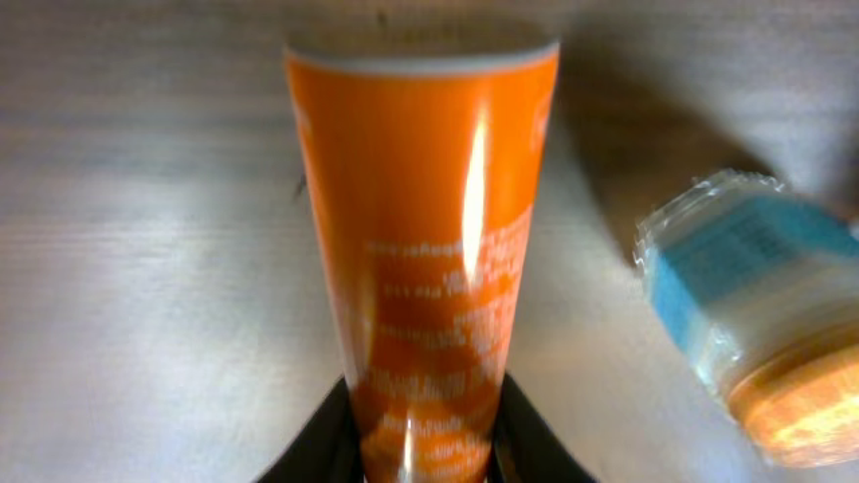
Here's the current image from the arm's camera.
**Question:** If my eyes are on the jar at (759, 322) and I'm where the camera is, should I glance left or right to spot the orange tube at (423, 230)?
**Answer:** left

**Question:** Were the photo reflected across its horizontal midline, where would the jar at (759, 322) end up, left or right?
**Answer:** right

**Question:** Taking the top-left corner as the origin, which would have the minimum y pixel coordinate, the orange tube at (423, 230) or the jar at (759, 322)?
**Answer:** the orange tube

**Question:** If you read the image row by row starting at the top edge, which of the orange tube at (423, 230) or the jar at (759, 322) comes up first?
**Answer:** the orange tube

